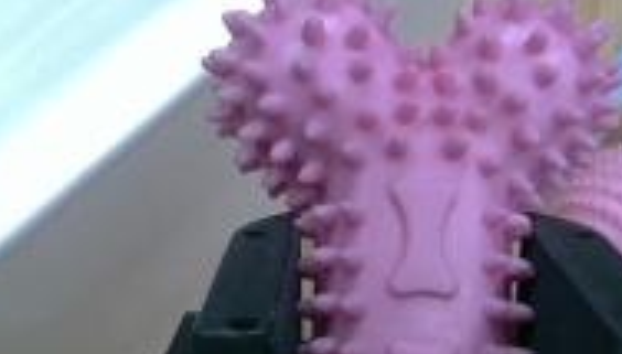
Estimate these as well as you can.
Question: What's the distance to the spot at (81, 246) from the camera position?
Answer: 15.7 centimeters

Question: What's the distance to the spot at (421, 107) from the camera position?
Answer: 8.3 centimeters

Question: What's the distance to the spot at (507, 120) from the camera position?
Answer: 8.2 centimeters

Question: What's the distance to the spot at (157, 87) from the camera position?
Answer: 33.8 centimeters

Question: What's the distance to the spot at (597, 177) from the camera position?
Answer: 26.2 centimeters

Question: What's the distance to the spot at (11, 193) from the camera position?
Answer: 31.1 centimeters

